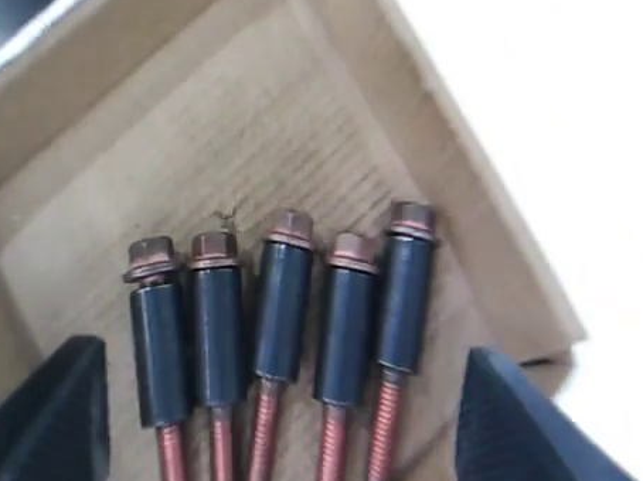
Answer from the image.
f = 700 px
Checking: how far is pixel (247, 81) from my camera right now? 227 mm
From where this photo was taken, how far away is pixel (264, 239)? 219 mm
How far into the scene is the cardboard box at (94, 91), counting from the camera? 217 mm
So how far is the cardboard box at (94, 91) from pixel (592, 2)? 165 mm
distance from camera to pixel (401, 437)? 223 mm
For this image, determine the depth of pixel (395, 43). 212 mm
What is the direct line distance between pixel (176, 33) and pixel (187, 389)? 114 mm
